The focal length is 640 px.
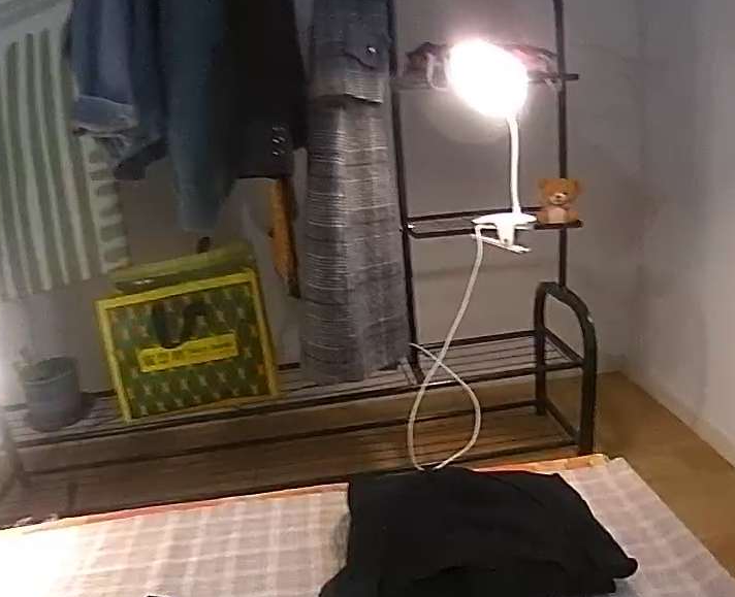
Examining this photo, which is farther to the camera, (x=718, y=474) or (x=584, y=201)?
(x=584, y=201)

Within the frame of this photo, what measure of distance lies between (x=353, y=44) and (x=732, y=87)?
87.2 cm

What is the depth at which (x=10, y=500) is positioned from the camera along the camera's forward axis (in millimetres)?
1385

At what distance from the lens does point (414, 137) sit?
154.6 centimetres

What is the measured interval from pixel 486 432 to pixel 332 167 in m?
0.794

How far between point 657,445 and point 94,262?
1340mm

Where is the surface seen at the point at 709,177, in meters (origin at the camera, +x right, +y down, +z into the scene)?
(0.792, -0.316, 1.361)

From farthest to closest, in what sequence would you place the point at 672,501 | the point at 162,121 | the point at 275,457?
the point at 275,457 > the point at 672,501 > the point at 162,121

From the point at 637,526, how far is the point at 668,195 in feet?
3.827

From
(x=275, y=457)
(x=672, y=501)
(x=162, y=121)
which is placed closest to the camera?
(x=162, y=121)

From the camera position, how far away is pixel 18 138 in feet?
3.715

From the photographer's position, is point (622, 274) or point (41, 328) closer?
point (41, 328)

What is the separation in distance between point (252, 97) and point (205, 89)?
0.247 feet

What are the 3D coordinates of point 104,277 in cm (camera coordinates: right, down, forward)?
(-55.0, -6.0, 127.5)

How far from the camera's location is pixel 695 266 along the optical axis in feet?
4.738

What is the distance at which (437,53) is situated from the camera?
1129 mm

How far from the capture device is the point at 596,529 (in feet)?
1.929

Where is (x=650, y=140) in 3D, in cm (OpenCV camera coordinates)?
(75.7, -46.2, 162.3)

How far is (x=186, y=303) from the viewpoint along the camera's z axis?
1211 mm

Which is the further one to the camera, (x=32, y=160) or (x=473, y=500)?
(x=32, y=160)

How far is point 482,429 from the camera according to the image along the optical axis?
59.64 inches

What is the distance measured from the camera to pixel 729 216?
4.226ft

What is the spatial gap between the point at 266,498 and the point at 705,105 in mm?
1295
